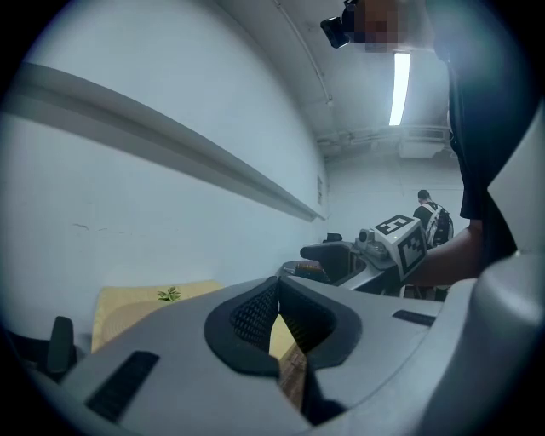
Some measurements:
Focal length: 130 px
Given point (318, 199) and point (324, 192), the farther one from the lens is point (324, 192).
The distance from the camera to point (375, 130) is 1.8 m.
Comparing point (172, 159) and point (312, 111), the more distant object is point (312, 111).
The camera depth at point (371, 190) is 2.3 m.
The camera is separated from point (221, 200) by 0.8 m.
Straight-line distance, point (324, 192) to point (371, 190): 1.1 m.
